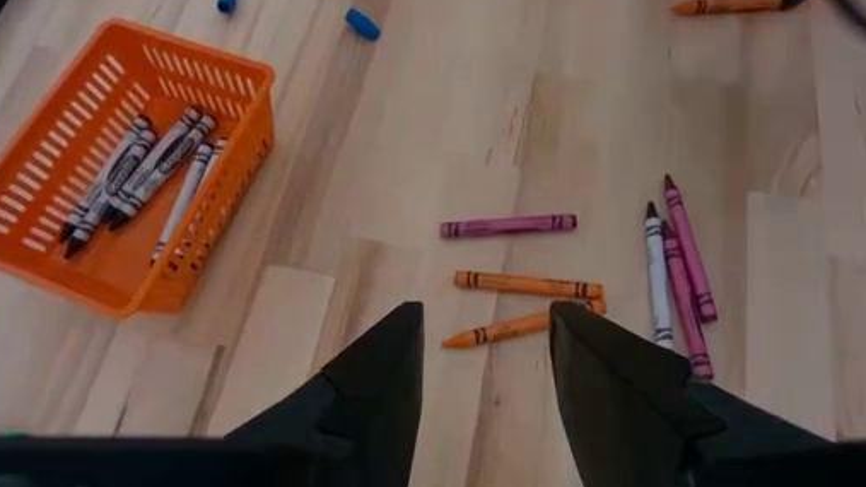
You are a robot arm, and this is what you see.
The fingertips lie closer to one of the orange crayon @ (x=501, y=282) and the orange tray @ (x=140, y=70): the orange crayon.
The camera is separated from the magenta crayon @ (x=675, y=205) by three hundred twenty-seven millimetres.
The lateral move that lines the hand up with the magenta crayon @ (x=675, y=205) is one hundred twenty-five millimetres to the right.
